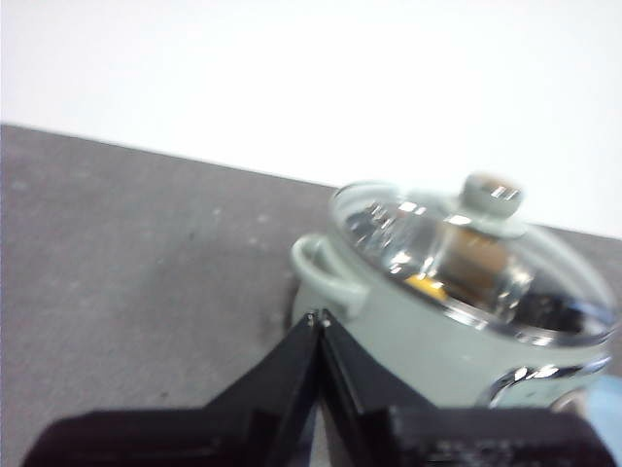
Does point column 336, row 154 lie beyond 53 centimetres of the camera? Yep
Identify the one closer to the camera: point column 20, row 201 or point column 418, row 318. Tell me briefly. Point column 418, row 318 sits closer.
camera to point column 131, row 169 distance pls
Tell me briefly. Approximately 68.0 centimetres.
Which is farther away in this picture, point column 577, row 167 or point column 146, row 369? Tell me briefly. I think point column 577, row 167.
